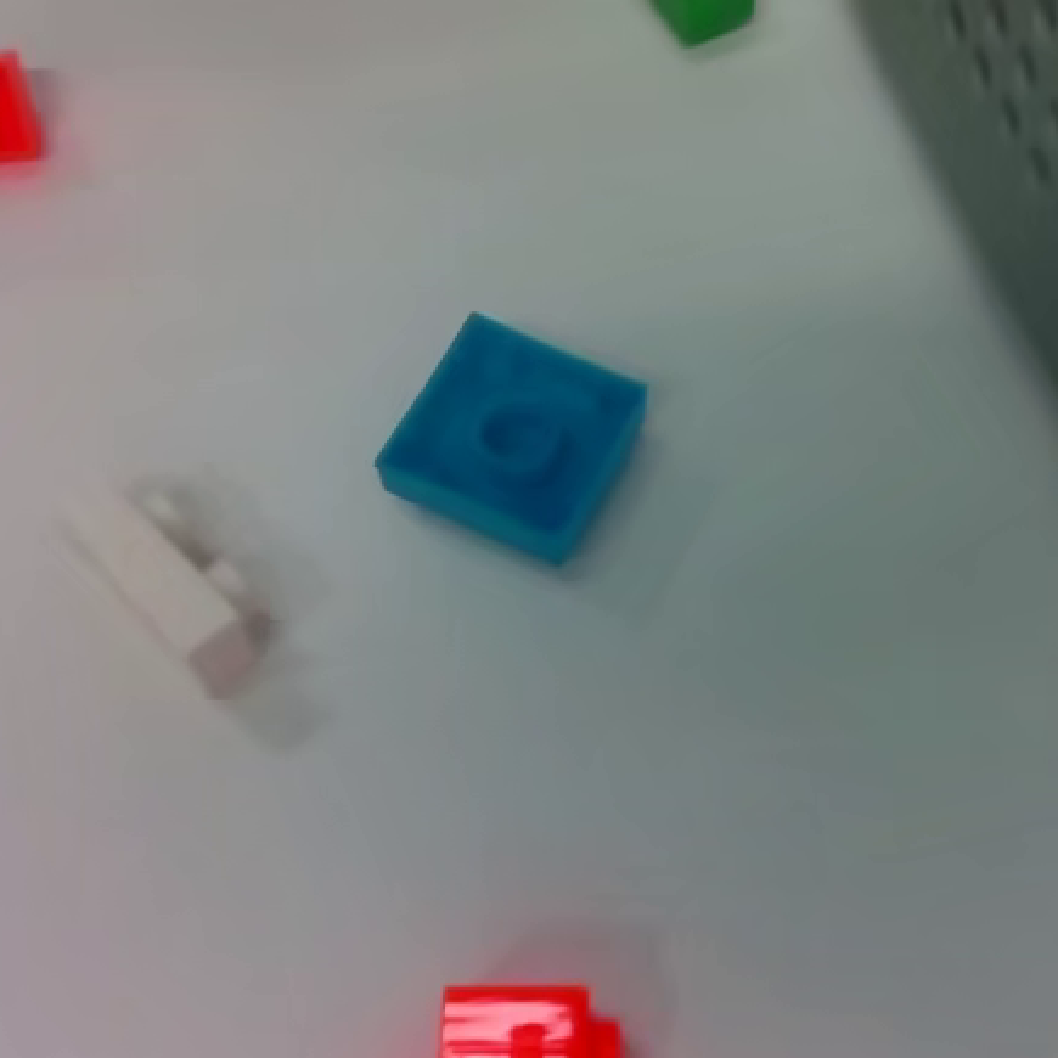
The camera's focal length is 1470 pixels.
What's the minimum gripper opening that fits around the white block at (178, 601) in cm? Digits only.
Answer: 1.0
Test: the blue block at (514, 443) width greater than 1.3 cm?
Answer: yep
Which one is more distant from the lens: the blue block at (514, 443) or the red block at (529, 1056)?
Answer: blue block
Estimate depth: the white block at (178, 601). Report lengths in cm. Digits only.
Answer: 21.4
